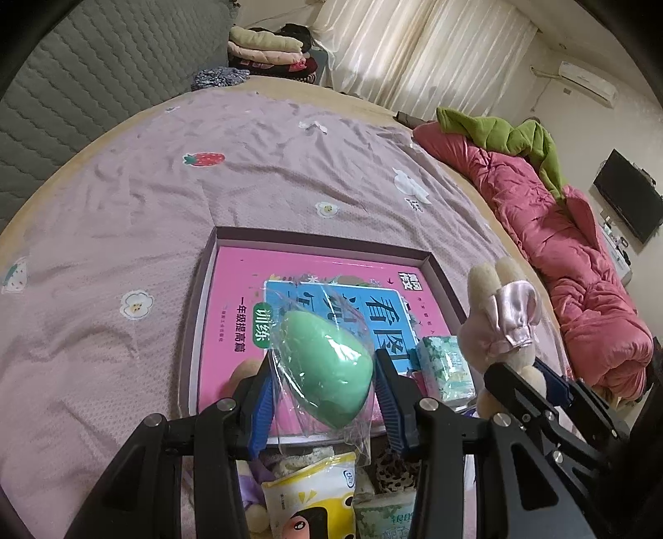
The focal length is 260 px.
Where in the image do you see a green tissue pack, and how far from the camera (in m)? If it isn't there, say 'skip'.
(446,365), 0.23 m
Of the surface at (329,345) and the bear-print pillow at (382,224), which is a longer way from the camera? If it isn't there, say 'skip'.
skip
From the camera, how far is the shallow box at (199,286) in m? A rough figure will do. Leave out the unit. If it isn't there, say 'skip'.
0.22
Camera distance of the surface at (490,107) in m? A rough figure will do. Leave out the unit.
1.94
